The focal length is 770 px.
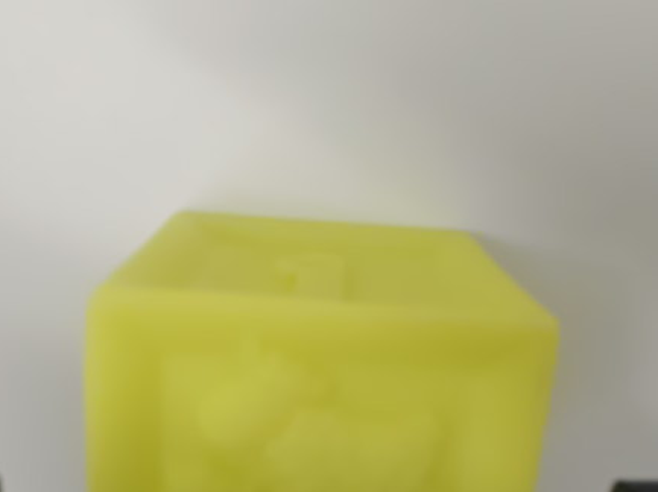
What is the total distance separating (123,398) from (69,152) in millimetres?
63

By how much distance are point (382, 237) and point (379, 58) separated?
0.102 ft

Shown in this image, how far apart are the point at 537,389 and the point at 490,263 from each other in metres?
0.04

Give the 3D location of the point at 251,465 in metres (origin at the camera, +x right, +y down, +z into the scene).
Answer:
(-0.010, 0.028, 0.095)

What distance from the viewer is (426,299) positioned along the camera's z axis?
99 mm

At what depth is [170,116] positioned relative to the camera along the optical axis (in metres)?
0.14

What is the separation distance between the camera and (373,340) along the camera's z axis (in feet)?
0.31

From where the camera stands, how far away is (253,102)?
5.42 inches

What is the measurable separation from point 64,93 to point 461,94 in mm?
70

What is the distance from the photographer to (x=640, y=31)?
0.14 meters

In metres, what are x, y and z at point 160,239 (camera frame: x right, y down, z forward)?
(-0.026, -0.001, 0.120)

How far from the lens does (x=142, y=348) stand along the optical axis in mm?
92

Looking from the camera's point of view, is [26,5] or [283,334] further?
[26,5]

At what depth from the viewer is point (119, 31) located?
0.14 m

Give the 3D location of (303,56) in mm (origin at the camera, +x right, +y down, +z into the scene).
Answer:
(-5, -33, 136)

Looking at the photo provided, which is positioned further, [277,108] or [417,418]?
[277,108]

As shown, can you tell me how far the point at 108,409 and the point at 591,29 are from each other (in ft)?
0.33

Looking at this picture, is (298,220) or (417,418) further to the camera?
(298,220)

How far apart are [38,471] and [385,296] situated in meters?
0.09

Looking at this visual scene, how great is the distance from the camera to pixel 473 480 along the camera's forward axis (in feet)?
0.31

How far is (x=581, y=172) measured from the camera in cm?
14.0
